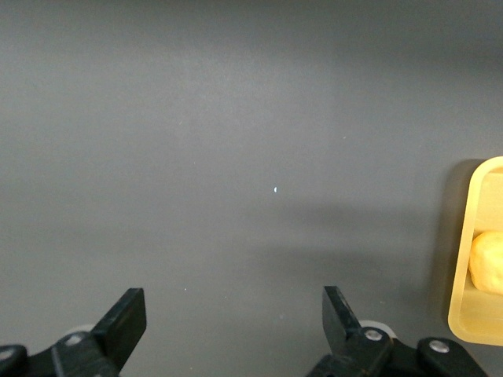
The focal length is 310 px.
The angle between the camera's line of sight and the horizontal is 79°.
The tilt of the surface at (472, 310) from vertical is 83°.
